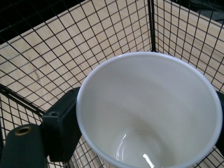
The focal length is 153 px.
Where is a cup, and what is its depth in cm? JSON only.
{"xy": [149, 112], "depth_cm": 10.9}
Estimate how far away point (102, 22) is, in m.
0.35
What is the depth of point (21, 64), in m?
0.33
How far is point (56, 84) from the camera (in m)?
0.28
